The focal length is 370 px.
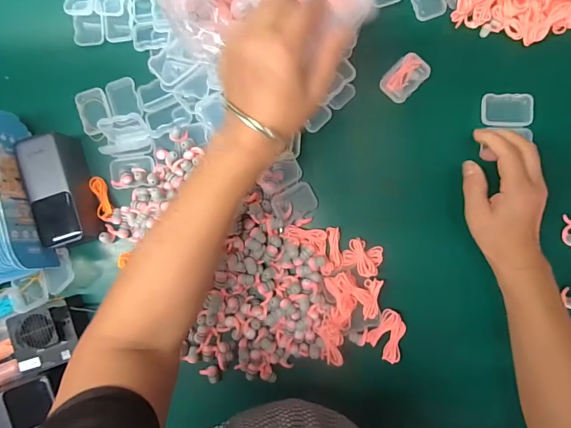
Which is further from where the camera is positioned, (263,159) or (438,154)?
(438,154)

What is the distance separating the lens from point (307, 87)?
0.273 metres

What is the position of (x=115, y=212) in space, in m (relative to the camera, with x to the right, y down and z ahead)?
(-0.209, -0.002, 0.455)

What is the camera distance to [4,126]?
0.426 meters

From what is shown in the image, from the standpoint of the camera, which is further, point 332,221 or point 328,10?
point 332,221

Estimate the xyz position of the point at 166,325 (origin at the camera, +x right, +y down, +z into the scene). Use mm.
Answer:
(-93, 88, 291)

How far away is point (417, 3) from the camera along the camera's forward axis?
440mm

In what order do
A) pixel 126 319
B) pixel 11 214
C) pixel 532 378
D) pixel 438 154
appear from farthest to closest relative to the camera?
pixel 438 154 → pixel 11 214 → pixel 532 378 → pixel 126 319

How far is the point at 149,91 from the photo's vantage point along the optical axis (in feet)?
1.541

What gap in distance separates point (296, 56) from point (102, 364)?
0.862ft

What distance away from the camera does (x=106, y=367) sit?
27.3 centimetres

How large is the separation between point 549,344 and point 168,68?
48.7 cm

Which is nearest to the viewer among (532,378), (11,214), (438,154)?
(532,378)

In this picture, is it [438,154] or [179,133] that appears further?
[438,154]

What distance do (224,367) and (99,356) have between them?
0.194 metres

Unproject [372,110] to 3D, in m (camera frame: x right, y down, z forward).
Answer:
(0.135, -0.161, 0.576)

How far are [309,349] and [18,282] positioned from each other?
369mm

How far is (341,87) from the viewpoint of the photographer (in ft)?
1.387

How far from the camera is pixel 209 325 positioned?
432mm

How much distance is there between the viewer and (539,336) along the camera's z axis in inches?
13.21

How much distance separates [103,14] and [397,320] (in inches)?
20.22

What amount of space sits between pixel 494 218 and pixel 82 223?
1.431ft

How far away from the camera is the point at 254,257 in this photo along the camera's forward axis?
16.51 inches
